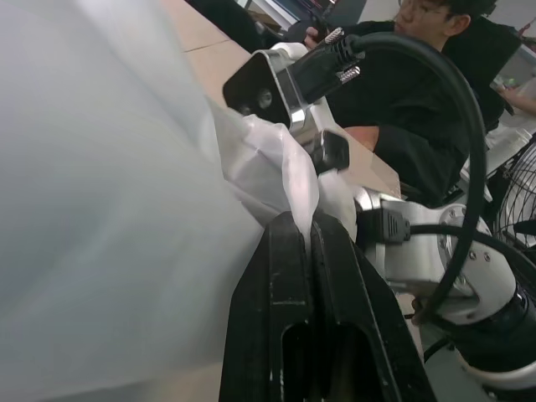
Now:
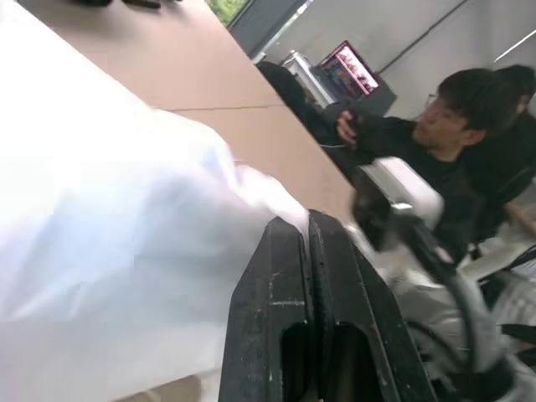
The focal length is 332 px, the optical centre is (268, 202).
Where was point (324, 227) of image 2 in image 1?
on the gripper
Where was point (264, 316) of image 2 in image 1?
on the gripper
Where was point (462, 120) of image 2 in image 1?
[443, 9]
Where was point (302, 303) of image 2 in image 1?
on the gripper
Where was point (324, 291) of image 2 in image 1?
on the gripper
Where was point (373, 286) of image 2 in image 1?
on the gripper
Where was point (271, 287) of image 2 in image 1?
on the gripper
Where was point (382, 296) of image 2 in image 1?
on the gripper
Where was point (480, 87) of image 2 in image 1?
out of view
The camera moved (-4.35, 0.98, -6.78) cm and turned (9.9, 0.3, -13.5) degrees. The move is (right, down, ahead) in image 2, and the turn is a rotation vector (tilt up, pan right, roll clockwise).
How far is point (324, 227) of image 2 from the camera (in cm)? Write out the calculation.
In image 1: it moves with the camera, so can't triangulate
Depth by eye ≈ 8.3 cm
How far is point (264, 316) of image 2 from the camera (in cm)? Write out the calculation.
In image 1: it moves with the camera, so can't triangulate
Depth by eye ≈ 5.9 cm
